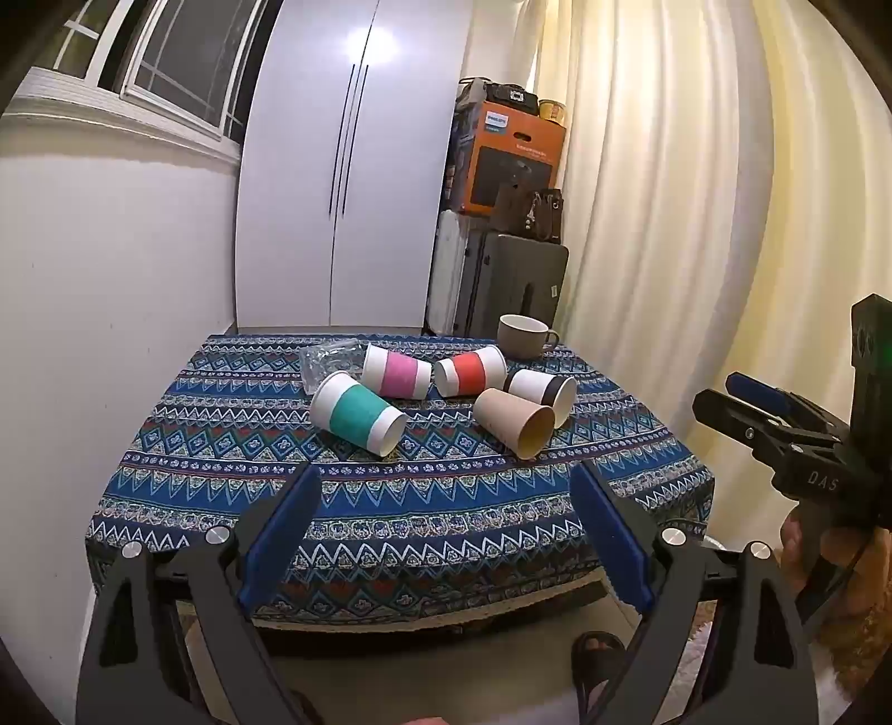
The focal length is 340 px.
Packing a shelf left to right in the order shown in the photo, does the teal-banded cup at 357,416 go in after or before the grey mug?
Answer: before
If a visual-servo error is the plain brown cup at 514,421's pixel position minus the teal-banded cup at 357,416's, does the x part of that error point right or left?
Answer: right
